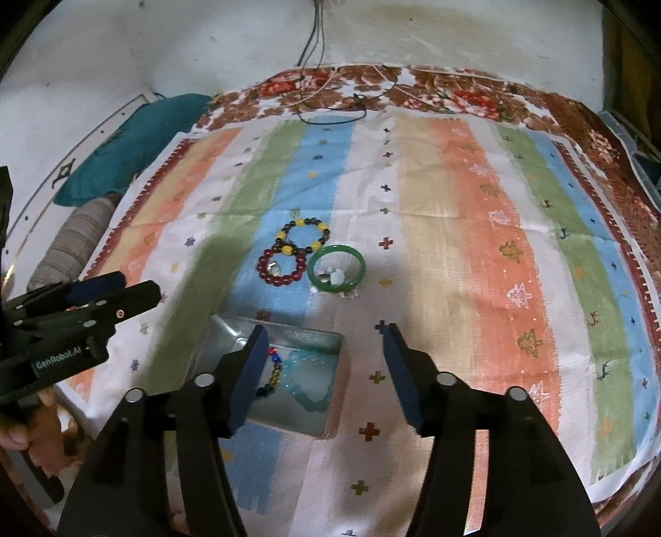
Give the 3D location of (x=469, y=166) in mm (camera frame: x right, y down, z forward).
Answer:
(272, -201, 410)

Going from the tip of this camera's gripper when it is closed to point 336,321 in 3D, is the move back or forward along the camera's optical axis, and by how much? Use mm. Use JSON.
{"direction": "forward", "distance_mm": 154}

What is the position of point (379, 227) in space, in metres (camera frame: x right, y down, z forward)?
(0.070, -0.059, 0.347)

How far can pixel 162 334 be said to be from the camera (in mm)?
294

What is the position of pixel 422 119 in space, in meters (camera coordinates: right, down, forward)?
(0.237, -0.382, 0.535)

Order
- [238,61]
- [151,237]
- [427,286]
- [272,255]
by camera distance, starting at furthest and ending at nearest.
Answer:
1. [238,61]
2. [151,237]
3. [272,255]
4. [427,286]

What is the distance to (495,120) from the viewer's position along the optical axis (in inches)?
20.28

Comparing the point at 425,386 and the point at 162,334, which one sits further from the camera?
the point at 162,334

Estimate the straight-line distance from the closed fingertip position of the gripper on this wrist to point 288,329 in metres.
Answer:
0.106

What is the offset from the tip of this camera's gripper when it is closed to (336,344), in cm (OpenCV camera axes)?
(0.5, 3.1, 9.4)

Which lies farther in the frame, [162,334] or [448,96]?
[448,96]

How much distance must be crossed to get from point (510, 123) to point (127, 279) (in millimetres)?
1023

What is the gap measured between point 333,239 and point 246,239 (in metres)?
0.138

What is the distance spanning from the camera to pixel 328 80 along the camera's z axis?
71.5cm

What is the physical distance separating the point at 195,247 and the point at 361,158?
34.8cm

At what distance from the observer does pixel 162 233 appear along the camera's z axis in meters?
0.425

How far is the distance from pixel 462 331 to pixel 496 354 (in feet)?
0.169

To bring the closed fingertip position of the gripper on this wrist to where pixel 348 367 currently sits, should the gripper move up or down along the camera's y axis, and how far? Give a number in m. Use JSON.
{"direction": "down", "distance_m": 0.059}

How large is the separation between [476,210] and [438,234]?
0.092 meters

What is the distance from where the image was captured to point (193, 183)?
0.518 meters

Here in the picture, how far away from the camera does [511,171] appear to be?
15.60 inches

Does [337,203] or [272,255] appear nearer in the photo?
[272,255]

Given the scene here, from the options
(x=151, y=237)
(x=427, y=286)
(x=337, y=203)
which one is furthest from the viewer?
(x=151, y=237)

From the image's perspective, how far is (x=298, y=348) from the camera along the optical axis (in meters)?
0.266

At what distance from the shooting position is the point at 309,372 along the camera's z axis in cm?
25.0

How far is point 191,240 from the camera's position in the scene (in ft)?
1.311

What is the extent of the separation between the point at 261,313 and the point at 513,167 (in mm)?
555
